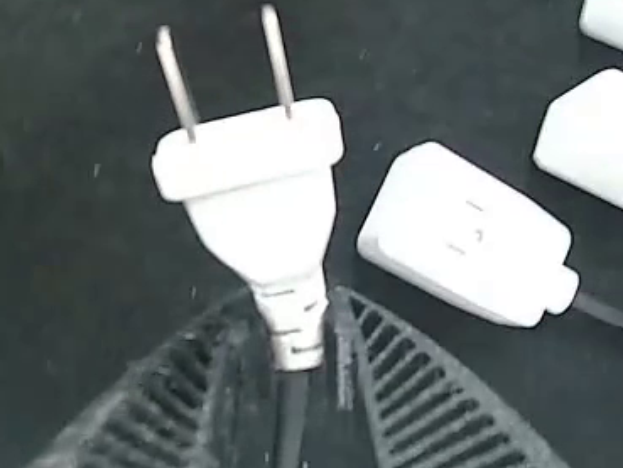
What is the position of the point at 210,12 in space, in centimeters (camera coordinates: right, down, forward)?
(-2.6, -5.7, 19.7)

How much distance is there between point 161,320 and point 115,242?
22 millimetres

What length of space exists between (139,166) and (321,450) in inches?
3.29

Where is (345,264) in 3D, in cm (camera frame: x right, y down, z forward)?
(0.9, 0.8, 19.8)

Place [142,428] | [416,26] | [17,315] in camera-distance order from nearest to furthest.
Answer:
[142,428]
[17,315]
[416,26]

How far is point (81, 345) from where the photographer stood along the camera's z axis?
0.185m

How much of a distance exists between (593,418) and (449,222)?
7.2 cm

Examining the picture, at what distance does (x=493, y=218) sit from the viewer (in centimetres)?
18.7

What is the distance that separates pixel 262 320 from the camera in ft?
0.386

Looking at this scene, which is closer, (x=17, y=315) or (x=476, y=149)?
(x=17, y=315)

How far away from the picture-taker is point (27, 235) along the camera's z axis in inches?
7.28

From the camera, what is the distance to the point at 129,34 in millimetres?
193

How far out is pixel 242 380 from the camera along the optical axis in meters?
0.110

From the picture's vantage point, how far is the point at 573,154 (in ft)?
0.641

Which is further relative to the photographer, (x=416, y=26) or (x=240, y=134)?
(x=416, y=26)

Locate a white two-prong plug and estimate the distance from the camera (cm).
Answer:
(247, 164), 9.9 cm

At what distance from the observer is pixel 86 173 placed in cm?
18.8

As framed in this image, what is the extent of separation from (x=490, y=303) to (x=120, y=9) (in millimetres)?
117

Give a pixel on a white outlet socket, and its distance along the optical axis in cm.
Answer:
(468, 235), 18.6 cm
